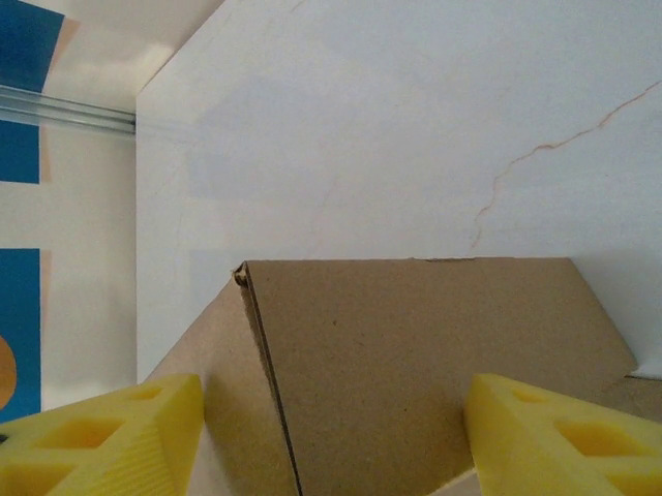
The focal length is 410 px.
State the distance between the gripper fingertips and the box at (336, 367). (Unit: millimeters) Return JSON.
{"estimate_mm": 14}
